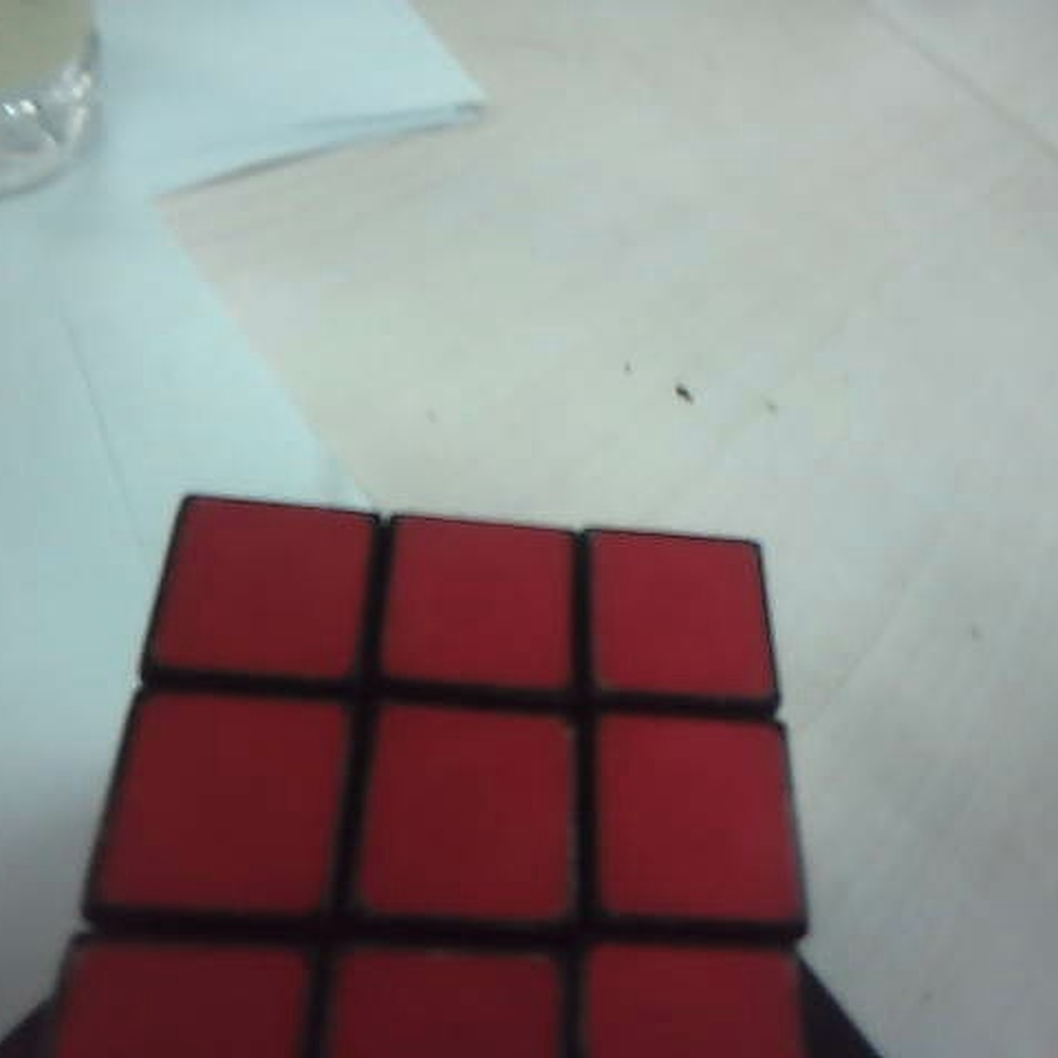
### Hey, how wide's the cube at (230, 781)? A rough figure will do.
17 mm

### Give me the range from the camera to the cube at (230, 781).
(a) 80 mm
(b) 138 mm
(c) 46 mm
a

